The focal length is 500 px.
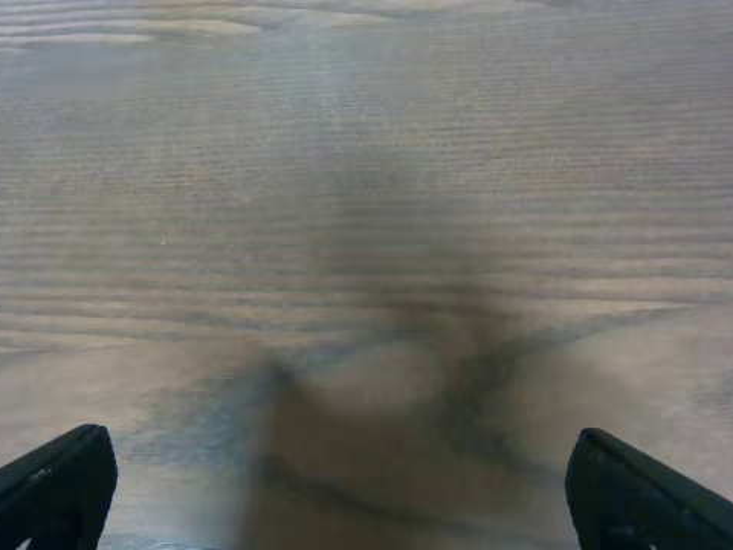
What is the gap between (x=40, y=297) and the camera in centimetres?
20.1

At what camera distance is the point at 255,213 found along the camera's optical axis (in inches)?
8.60

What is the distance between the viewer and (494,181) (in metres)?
0.225

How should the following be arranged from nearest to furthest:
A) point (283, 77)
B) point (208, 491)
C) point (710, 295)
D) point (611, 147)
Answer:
point (208, 491), point (710, 295), point (611, 147), point (283, 77)

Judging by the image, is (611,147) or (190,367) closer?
(190,367)

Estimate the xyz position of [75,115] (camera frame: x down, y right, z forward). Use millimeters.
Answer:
(-83, -151, 246)

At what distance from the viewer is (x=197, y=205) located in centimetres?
22.1

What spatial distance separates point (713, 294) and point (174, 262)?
218 mm

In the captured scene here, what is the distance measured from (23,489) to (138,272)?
15.0cm

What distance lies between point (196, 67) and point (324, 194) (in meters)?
0.111

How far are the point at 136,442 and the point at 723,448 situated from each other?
8.07 inches

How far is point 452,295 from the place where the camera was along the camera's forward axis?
201mm

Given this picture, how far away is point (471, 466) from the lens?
172 millimetres

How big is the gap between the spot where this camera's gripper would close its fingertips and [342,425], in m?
0.086

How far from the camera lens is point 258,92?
0.251 metres

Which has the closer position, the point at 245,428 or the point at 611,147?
the point at 245,428

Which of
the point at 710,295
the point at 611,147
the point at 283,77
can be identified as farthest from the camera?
the point at 283,77

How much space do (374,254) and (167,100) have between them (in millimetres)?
141

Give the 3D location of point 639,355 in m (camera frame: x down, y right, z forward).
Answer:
(0.030, 0.101, 0.190)

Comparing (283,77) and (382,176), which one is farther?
(283,77)

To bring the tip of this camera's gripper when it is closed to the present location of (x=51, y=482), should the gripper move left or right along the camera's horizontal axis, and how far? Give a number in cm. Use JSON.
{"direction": "left", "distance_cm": 4.2}

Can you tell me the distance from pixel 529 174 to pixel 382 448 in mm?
135

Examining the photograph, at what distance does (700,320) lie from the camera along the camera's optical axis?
0.196 metres

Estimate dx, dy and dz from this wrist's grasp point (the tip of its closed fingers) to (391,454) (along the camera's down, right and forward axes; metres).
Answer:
(0.029, 0.016, 0.079)

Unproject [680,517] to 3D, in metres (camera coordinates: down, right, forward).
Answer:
(0.032, 0.041, 0.067)

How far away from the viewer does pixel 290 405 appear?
18.1 cm

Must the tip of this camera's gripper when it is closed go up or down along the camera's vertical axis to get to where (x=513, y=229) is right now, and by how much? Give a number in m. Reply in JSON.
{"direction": "up", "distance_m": 0.053}
